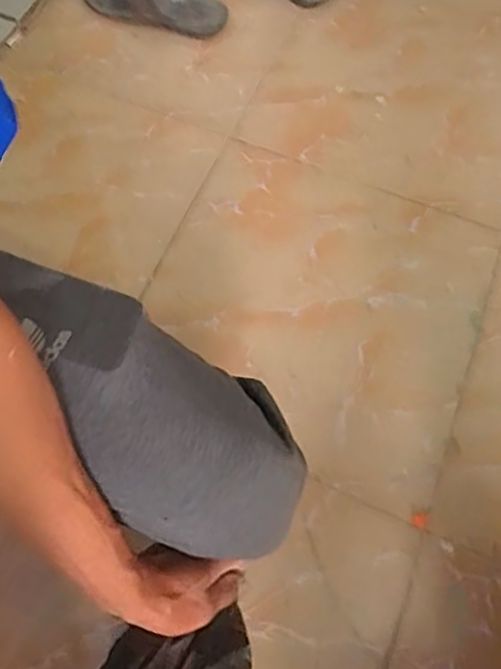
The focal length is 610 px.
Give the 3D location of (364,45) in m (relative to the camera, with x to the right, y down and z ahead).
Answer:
(0.185, -0.468, 0.961)

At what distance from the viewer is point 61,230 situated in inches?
31.67

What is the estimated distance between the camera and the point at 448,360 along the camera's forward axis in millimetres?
762

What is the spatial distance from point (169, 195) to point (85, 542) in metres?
0.51

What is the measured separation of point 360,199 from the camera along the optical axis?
2.783 feet

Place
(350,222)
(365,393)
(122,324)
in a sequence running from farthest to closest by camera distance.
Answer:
(350,222) → (365,393) → (122,324)

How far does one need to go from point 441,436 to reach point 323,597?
22.1cm

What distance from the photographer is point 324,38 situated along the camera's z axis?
97.4 centimetres

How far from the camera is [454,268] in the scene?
80.8cm

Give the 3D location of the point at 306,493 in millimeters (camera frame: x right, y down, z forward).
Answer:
(59, 173, 709)

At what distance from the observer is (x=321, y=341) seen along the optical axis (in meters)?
0.77

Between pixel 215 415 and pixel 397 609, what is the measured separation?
1.098ft

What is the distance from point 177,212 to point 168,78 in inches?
10.24

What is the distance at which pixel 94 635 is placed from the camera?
64.8 cm

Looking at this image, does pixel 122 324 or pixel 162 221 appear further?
pixel 162 221

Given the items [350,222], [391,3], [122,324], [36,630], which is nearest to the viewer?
[122,324]

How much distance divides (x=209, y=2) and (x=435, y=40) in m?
0.37

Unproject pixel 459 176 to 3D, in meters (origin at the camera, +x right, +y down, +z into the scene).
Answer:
(0.296, -0.227, 0.878)

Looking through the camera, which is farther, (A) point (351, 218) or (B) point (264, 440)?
(A) point (351, 218)

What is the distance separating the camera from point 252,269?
0.80 metres

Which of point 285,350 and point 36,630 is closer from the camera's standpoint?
point 36,630

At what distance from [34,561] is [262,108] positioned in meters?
0.68

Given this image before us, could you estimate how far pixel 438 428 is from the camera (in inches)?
29.07
